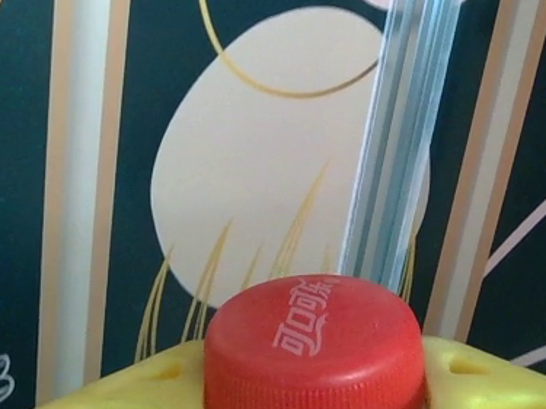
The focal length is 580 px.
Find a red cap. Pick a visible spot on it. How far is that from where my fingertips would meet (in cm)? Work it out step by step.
Where the fingertips would meet: pixel (313, 374), depth: about 9.3 cm
Red cap: pixel (316, 355), depth: about 7.7 cm
Forward = object depth - fingertip depth = 7.7 - 9.3 = -1.6 cm
Right of the fingertips: about 0.0 cm
Down from the fingertips: about -0.8 cm
Straight-line distance = sqrt(forward^2 + right^2 + down^2) = sqrt((-1.6)^2 + 0.0^2 + (-0.8)^2) = 1.8 cm
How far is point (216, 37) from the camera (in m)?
0.380
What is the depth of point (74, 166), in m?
0.351
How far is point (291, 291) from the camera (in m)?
0.093
